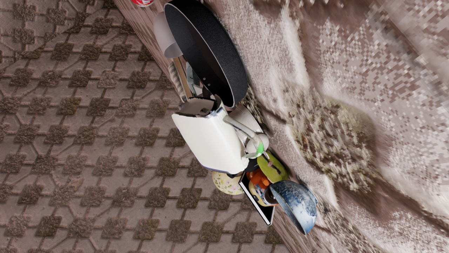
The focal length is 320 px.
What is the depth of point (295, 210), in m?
0.604
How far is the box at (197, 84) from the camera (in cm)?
96.9
